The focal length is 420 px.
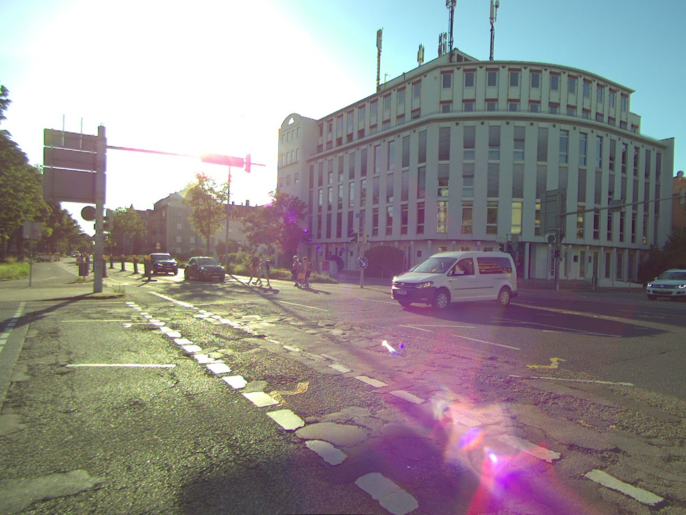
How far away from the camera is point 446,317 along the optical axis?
10339 millimetres

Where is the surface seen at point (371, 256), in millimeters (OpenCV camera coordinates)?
(2967, -128, 45149)

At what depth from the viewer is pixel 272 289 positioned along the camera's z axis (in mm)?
18172

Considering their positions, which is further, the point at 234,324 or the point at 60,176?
the point at 60,176

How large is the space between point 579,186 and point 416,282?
38680mm

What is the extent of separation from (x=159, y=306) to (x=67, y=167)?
8709mm

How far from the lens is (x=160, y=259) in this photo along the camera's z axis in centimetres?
3332

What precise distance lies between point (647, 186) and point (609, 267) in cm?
1165

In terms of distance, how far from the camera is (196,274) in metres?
25.8

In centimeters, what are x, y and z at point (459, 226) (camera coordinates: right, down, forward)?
(1175, -299, 4313)

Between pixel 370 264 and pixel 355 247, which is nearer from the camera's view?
pixel 370 264

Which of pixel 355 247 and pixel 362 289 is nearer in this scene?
pixel 362 289

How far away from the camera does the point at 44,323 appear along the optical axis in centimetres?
814

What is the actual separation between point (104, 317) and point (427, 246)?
3737 cm

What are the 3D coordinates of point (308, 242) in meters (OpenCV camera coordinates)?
(-5.16, -2.14, 63.32)

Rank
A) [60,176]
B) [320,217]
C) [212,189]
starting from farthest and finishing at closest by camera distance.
[320,217]
[212,189]
[60,176]

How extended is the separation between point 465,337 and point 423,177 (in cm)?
3798

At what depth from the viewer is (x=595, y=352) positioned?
6.86 m

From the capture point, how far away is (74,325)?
8051 mm

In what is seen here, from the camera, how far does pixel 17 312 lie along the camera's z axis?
9750 millimetres

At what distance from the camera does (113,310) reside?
10.3 meters

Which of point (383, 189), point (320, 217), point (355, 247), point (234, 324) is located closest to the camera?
point (234, 324)

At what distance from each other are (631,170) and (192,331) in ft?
182
